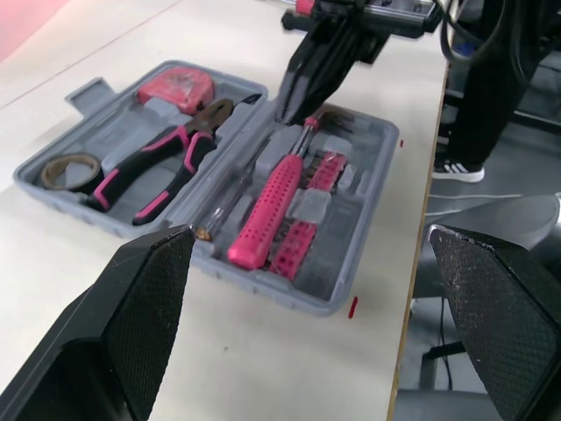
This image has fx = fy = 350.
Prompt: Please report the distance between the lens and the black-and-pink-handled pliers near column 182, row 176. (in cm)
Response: 26.0 centimetres

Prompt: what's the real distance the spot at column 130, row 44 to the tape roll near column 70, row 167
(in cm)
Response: 21.8 centimetres

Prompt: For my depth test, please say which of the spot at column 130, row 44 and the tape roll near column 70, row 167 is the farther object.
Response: the spot at column 130, row 44

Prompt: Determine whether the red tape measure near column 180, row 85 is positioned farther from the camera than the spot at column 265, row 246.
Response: yep

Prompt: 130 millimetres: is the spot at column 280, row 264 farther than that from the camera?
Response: yep

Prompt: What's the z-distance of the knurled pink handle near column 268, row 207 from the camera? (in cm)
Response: 23.6 centimetres

